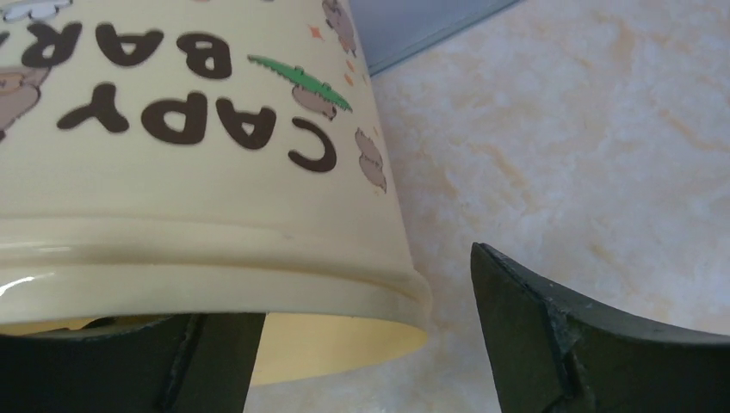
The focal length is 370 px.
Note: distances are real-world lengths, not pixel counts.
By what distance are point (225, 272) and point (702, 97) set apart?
1.327ft

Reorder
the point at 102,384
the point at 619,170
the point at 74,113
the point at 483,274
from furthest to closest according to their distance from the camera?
the point at 619,170 → the point at 483,274 → the point at 74,113 → the point at 102,384

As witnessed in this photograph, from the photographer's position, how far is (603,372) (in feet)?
0.209

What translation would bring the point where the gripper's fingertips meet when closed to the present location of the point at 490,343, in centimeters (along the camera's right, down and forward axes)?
(4.0, 2.7, -2.4)

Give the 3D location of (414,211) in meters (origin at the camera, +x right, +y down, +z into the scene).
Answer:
(0.036, 0.004, 0.307)

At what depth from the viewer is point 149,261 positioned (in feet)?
0.246

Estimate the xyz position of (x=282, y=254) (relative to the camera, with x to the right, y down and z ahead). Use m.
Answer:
(-0.020, 0.011, 0.086)

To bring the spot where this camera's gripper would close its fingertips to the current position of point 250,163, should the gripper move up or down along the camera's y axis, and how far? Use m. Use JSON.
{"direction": "up", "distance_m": 0.030}

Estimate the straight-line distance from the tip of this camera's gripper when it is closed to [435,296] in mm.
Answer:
146

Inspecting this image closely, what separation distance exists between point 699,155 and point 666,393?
1.091 ft

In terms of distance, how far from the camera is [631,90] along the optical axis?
324 millimetres

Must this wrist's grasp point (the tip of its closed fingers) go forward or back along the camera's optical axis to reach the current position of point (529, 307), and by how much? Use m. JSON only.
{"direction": "back", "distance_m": 0.056}

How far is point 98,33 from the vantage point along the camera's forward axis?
9.9cm

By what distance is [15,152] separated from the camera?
0.264ft

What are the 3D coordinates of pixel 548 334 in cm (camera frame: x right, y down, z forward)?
(4.0, 2.9, 8.4)

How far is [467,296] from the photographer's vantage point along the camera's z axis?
0.904ft

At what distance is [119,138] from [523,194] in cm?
28.2

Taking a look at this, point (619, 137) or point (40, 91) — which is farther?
point (619, 137)

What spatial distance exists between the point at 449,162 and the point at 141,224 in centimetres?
27.4

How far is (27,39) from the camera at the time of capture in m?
0.097

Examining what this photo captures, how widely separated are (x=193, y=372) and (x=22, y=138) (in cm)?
6.5

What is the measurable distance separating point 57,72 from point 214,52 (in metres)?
0.038

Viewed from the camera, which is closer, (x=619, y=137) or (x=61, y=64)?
(x=61, y=64)

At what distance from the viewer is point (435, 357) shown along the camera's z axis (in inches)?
10.34

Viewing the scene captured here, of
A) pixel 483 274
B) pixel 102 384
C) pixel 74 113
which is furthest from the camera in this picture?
pixel 483 274

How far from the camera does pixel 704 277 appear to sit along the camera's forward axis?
25.9 centimetres

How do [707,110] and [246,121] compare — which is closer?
[246,121]
